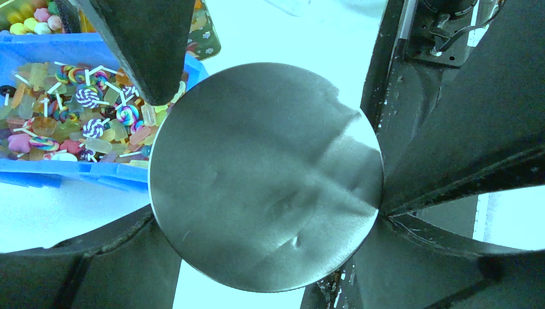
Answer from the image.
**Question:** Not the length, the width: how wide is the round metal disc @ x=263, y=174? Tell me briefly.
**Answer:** About 8cm.

